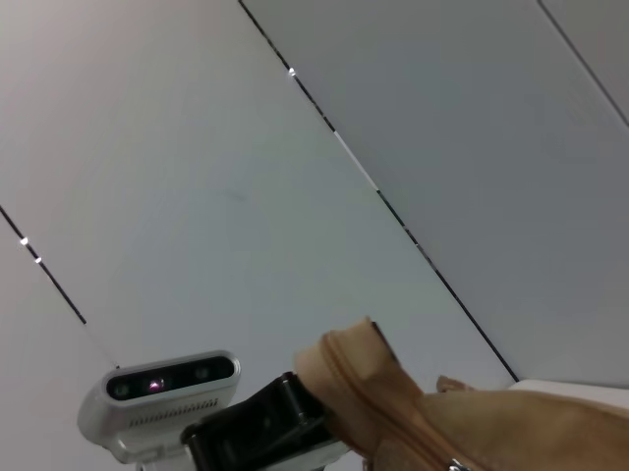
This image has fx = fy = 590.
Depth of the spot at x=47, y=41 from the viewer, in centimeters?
around 75.7 cm
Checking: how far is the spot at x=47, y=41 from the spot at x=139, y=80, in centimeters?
around 11.9 cm
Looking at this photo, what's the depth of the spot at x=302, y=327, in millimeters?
around 779 mm
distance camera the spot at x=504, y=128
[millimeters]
around 584 mm
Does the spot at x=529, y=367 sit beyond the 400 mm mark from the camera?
yes
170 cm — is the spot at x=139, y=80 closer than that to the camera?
yes
